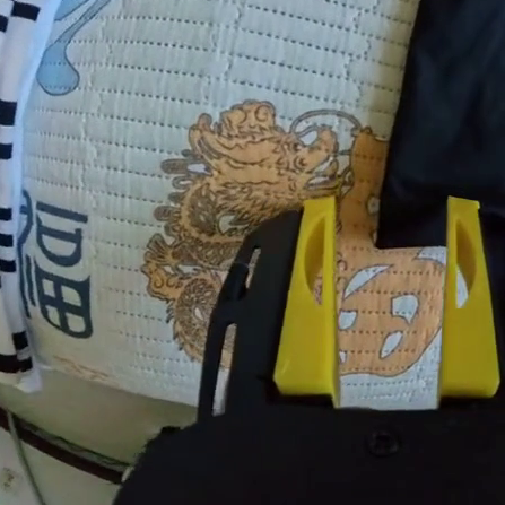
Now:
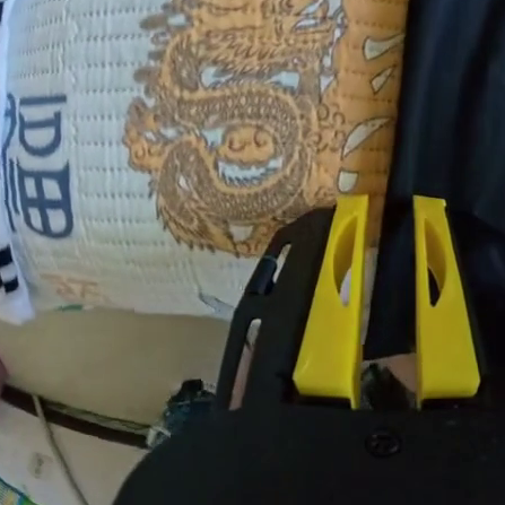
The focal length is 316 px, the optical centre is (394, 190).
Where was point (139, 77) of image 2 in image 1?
[159, 215]
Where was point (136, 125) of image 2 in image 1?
[155, 258]
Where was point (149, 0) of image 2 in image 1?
[169, 143]
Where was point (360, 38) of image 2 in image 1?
[364, 195]
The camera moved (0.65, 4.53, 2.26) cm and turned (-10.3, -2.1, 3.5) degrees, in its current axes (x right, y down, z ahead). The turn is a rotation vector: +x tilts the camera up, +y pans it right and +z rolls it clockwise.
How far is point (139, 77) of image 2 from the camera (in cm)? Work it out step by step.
Same point in image 1: (159, 215)
Lens distortion: too large to triangulate
Depth ~ 10.7 cm
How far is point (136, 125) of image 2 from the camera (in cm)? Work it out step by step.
Same point in image 1: (155, 258)
Lens distortion: too large to triangulate
Depth ~ 11.2 cm
